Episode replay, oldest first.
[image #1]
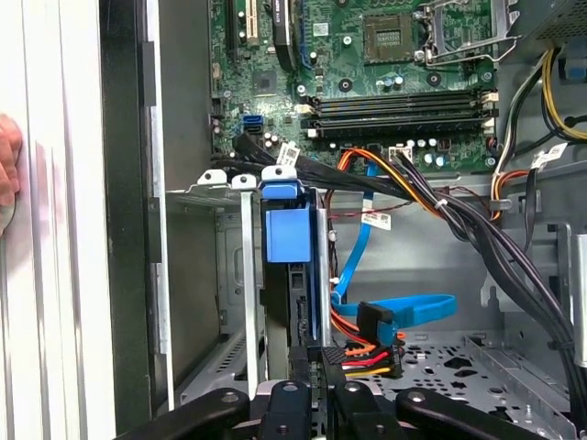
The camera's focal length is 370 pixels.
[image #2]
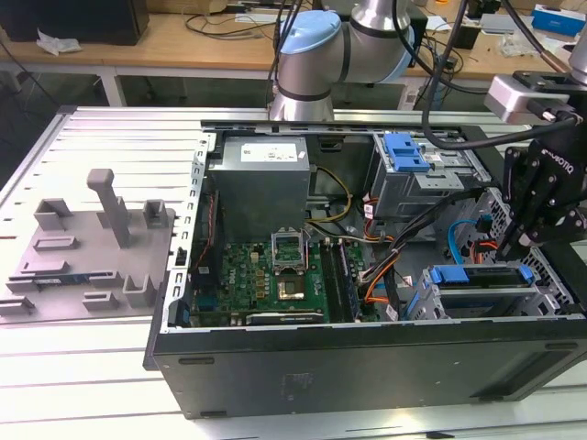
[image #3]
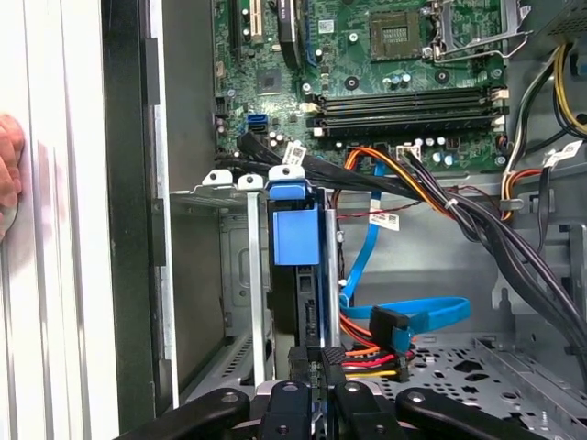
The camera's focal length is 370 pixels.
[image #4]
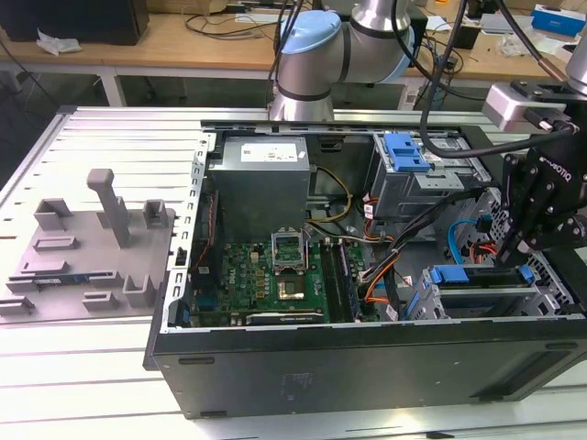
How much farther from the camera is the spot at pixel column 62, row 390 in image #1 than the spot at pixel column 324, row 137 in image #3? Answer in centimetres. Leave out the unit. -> 5.4
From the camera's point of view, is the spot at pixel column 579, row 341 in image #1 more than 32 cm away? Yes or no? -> no
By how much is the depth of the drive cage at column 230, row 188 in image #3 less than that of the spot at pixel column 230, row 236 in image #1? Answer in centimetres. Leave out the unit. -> 15.7
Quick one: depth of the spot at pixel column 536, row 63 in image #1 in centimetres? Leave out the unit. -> 30.6
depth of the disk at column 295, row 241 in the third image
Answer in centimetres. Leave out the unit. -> 17.5
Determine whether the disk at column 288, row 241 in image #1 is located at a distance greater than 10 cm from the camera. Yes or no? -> yes
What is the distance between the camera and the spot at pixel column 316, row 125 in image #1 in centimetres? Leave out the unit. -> 30.7
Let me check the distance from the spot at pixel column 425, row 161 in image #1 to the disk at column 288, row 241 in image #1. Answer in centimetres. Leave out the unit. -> 17.8
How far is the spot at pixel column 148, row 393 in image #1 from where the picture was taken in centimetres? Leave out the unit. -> 17.1
